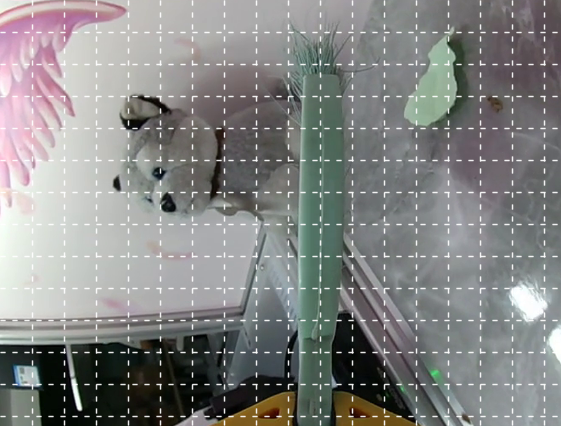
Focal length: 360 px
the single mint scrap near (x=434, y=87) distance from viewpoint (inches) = 9.4
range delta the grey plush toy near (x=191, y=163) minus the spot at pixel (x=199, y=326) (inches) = -11.9
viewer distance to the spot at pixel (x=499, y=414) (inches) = 7.0
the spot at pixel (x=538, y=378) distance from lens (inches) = 6.1
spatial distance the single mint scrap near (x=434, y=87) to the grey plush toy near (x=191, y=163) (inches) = 8.3
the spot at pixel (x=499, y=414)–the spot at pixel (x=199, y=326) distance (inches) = 20.9
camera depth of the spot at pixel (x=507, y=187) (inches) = 7.3
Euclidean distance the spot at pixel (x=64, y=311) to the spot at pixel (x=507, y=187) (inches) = 25.0
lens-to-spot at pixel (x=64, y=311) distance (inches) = 20.1
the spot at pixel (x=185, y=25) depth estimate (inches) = 12.9
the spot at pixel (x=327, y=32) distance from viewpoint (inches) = 14.8
